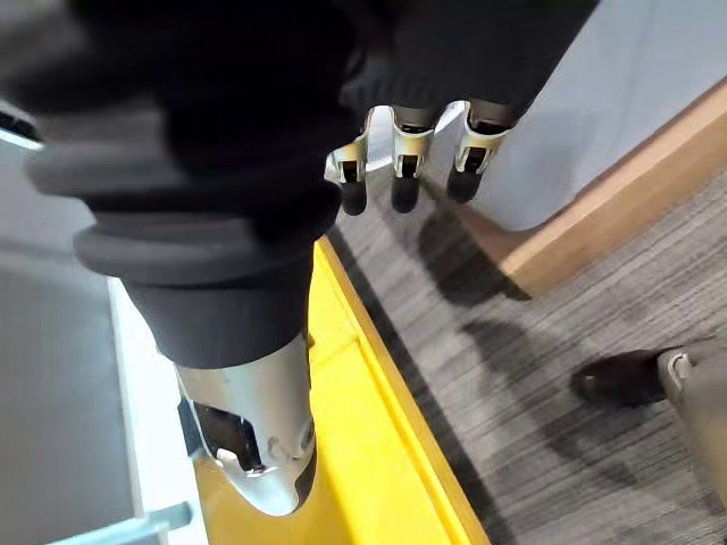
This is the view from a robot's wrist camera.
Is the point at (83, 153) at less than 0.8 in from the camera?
No
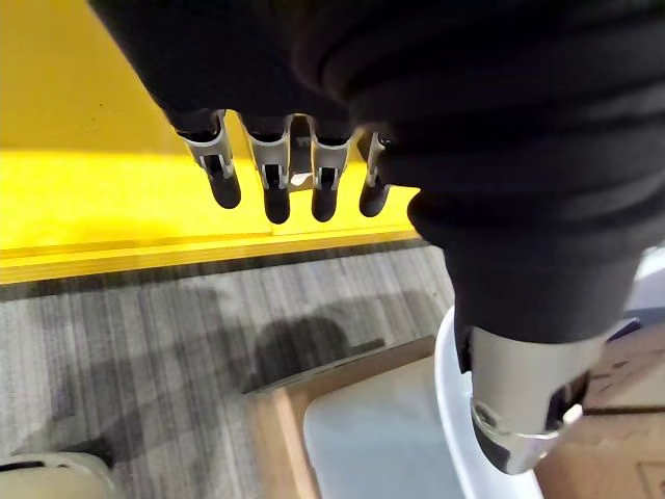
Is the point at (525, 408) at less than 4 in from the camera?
Yes
